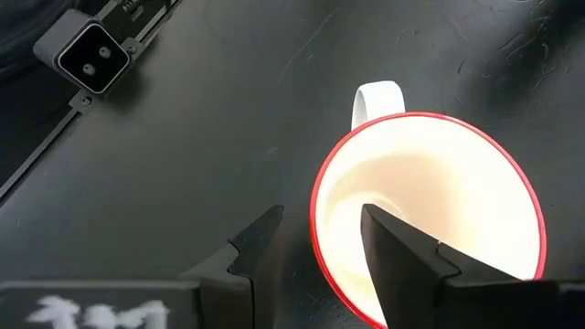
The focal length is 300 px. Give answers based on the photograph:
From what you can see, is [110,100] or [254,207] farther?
[110,100]

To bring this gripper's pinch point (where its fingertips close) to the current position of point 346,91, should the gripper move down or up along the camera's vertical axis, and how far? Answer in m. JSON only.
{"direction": "up", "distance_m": 0.078}

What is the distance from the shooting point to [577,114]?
0.226 metres

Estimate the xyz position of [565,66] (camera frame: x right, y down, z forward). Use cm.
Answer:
(22.1, -8.0, 23.7)

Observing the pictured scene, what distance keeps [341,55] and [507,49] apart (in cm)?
14.0

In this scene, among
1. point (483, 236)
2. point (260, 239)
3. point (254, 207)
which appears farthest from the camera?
point (254, 207)

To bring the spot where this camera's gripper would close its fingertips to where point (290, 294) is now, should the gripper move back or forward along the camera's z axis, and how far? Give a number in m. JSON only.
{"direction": "forward", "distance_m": 0.091}

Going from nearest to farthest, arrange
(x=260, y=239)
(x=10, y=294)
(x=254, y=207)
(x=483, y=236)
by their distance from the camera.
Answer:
1. (x=10, y=294)
2. (x=260, y=239)
3. (x=483, y=236)
4. (x=254, y=207)

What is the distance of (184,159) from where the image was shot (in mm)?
231

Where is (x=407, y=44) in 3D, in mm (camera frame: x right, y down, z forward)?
(96, -102, 249)

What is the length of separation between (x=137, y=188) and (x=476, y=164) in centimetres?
22.3

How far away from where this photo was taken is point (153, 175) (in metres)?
0.228

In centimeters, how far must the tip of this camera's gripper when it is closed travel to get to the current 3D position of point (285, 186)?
11.4

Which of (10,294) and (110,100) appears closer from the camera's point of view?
(10,294)

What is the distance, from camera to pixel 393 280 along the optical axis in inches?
3.03

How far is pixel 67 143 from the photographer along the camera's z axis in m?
0.238

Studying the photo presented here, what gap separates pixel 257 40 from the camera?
0.257 meters

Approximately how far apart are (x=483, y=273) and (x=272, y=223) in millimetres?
52

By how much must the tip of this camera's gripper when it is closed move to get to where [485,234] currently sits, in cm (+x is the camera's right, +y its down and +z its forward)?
(6.7, 1.0, 0.8)

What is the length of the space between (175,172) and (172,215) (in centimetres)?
3.3

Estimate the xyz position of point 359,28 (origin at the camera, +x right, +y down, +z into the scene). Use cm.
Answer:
(5.7, -11.8, 25.5)

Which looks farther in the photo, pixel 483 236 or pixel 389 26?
pixel 389 26

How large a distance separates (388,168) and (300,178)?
9.6cm

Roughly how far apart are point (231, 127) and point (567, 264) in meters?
0.261

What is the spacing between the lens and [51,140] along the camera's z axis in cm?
23.9

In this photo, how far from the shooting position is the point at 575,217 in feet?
0.684

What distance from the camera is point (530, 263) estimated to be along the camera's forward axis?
0.102 metres
